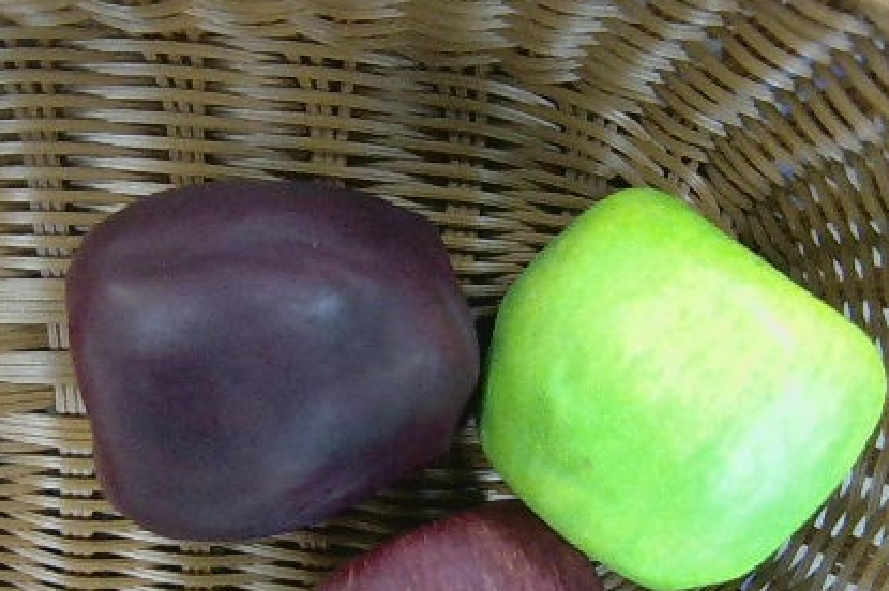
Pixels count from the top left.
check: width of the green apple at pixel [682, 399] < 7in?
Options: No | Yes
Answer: Yes
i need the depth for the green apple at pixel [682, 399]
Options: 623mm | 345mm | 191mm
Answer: 191mm
